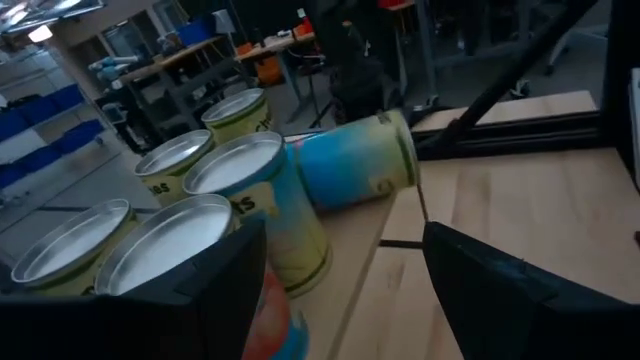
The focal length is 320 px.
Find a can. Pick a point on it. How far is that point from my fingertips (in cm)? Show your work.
Where the fingertips would meet: at (352, 239), depth: about 11.0 cm
Can: at (245, 171), depth: about 19.2 cm
Ahead = object depth - fingertip depth = 19.2 - 11.0 = 8.2 cm
Right of the fingertips: about -5.6 cm
Down from the fingertips: about -2.6 cm
Total distance = sqrt(ahead^2 + right^2 + down^2) = sqrt(8.2^2 + (-5.6)^2 + (-2.6)^2) = 10.3 cm
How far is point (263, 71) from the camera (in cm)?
444.3
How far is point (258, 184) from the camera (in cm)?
19.2
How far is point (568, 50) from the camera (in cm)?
263.3
